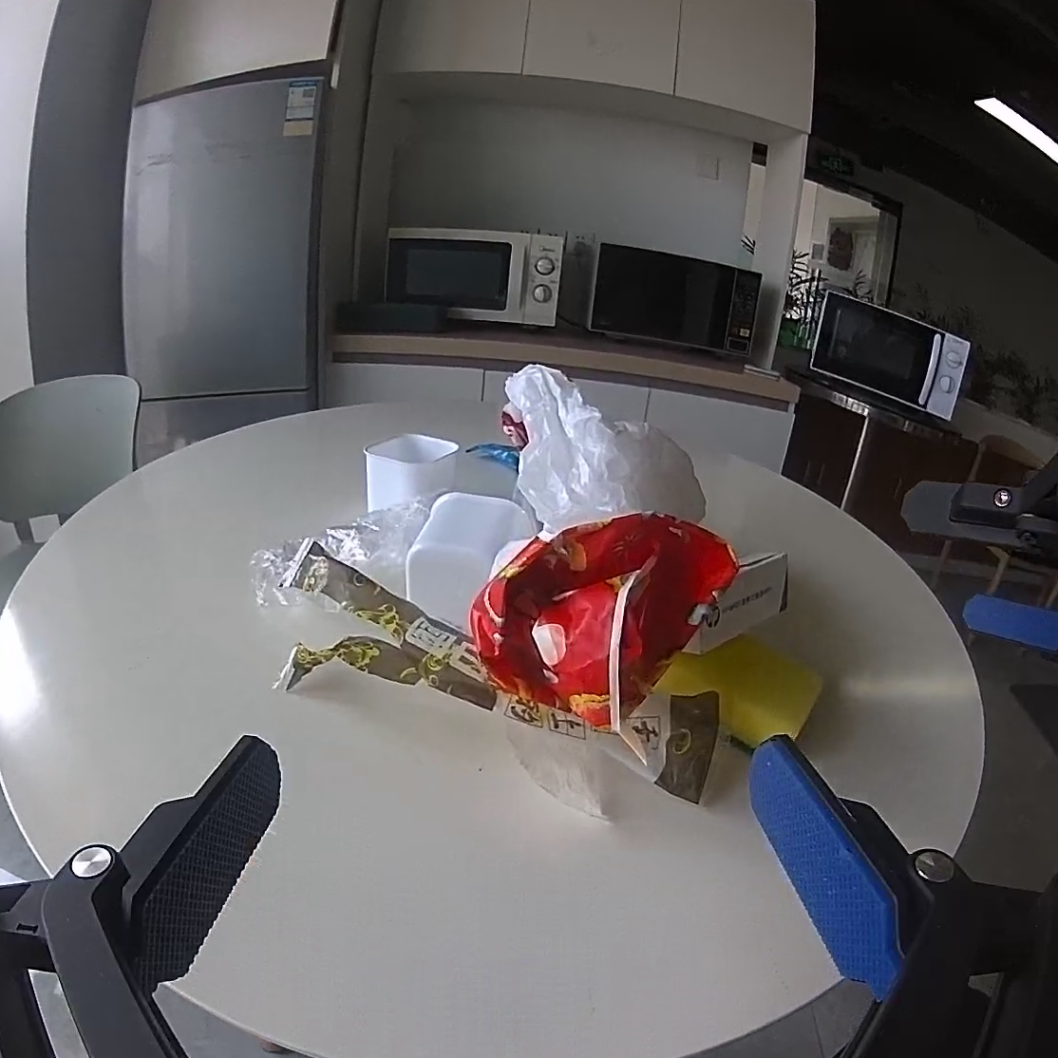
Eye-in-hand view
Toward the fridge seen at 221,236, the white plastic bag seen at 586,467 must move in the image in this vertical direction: up.
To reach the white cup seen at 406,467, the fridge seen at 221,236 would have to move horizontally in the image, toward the right.
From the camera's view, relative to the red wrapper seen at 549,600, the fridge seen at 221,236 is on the left.
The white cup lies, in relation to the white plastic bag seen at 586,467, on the left side of it in the image.
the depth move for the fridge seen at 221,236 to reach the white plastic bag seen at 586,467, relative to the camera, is closer
